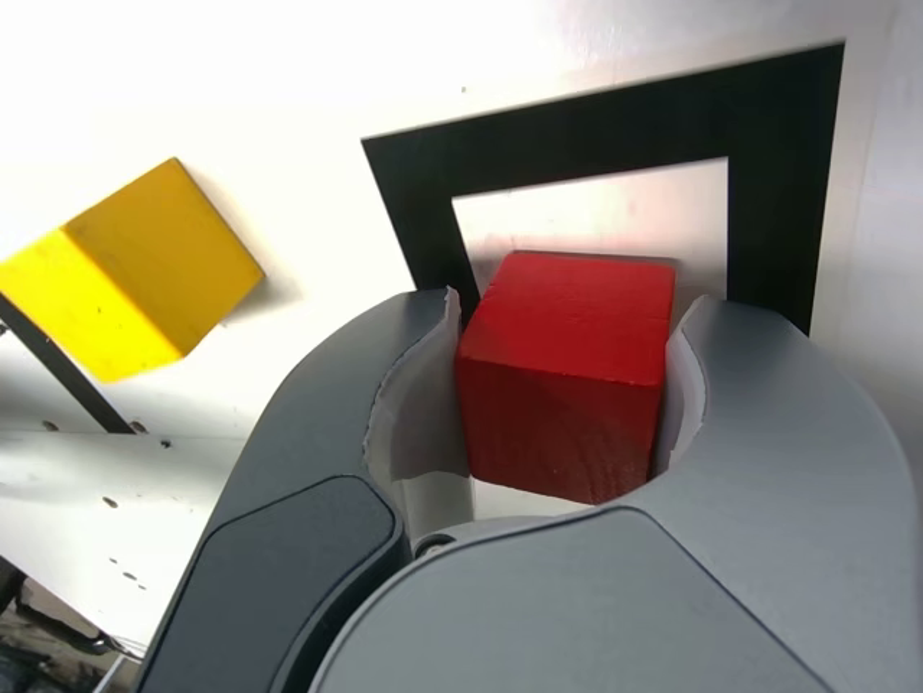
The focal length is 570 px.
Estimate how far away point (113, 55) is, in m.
0.137
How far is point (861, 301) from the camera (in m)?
0.125
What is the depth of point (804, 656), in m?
0.048
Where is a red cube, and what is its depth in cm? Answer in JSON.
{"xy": [563, 347], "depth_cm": 10.7}
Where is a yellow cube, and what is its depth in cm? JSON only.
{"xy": [126, 285], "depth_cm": 13.3}
